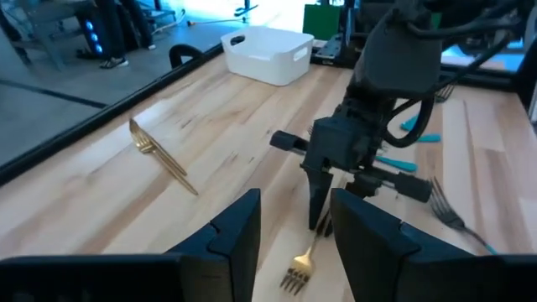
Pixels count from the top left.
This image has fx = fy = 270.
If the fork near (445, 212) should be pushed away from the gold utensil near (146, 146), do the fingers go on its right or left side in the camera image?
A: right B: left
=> B
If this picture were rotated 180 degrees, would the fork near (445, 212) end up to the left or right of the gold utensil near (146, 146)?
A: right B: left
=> B
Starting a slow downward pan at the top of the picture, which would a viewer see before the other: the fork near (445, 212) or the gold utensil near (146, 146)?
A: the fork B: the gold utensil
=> B
